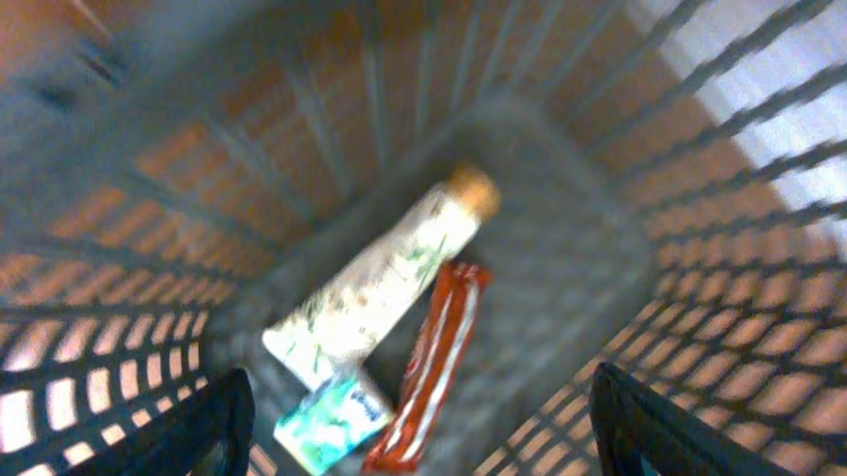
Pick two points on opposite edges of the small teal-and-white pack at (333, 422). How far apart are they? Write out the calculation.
True span ≈ 5.3 cm
Endpoints: (310, 393), (355, 448)
Span in the image = √((355 − 310)² + (448 − 393)²) = 71 px
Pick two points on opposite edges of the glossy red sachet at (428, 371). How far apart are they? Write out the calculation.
True span ≈ 3.7 cm
Endpoints: (409, 364), (452, 381)
Span in the image = √((452 − 409)² + (381 − 364)²) = 46 px
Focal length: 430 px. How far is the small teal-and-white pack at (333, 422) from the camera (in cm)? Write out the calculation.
Distance from the camera = focal length × true span / span in the image = 430 × 5.3 / 71 = 32.1 cm
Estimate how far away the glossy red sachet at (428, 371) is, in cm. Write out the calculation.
Distance from the camera = focal length × true span / span in the image = 430 × 3.7 / 46 = 34.6 cm
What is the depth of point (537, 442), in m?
0.317
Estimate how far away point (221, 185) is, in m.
0.212
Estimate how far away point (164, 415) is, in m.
0.072
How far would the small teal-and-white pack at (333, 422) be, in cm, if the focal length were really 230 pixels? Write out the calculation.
Distance from the camera = focal length × true span / span in the image = 230 × 5.3 / 71 = 17.2 cm
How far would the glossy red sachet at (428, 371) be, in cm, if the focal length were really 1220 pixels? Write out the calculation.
Distance from the camera = focal length × true span / span in the image = 1220 × 3.7 / 46 = 98.1 cm
